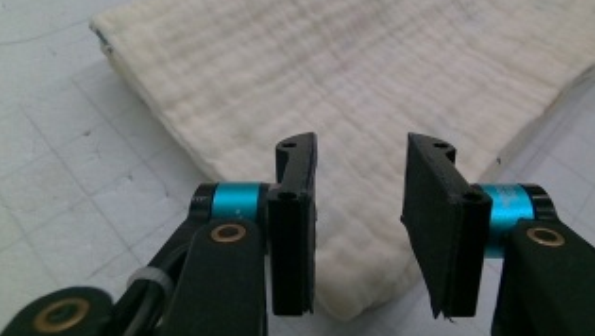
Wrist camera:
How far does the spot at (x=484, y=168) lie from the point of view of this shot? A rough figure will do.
15 cm

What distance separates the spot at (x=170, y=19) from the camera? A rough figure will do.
15 cm

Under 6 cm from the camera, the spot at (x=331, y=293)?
No

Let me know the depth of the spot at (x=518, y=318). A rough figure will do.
7 cm

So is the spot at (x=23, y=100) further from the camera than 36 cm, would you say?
No

